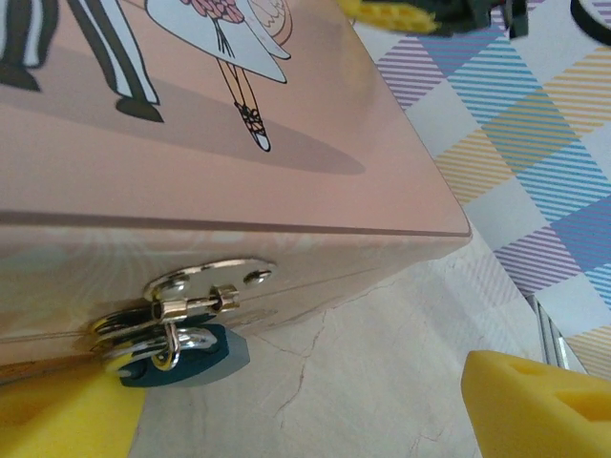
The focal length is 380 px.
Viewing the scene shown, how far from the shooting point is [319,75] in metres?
0.125

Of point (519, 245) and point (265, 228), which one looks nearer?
point (265, 228)

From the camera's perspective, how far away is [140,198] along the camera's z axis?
0.050 metres

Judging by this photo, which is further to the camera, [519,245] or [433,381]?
[519,245]

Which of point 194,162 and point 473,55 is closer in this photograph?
point 194,162

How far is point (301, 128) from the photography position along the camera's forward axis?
9.5 centimetres

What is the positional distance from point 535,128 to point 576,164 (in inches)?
2.91

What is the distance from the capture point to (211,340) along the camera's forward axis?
7.7 cm

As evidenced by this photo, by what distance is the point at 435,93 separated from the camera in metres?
0.562

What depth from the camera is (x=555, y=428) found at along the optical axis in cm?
6.2

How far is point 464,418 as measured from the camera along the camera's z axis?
0.245 meters

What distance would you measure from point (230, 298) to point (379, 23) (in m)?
0.200

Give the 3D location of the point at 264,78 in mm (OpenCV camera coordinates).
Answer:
(-9, -39, 96)

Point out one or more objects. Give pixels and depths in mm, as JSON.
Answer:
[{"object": "padlock", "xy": [196, 351], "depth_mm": 78}, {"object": "metal hasp", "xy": [205, 277], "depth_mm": 64}]

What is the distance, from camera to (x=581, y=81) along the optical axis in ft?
1.583

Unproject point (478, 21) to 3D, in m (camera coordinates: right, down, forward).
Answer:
(0.090, -0.106, 0.187)

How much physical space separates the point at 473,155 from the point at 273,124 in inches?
21.85
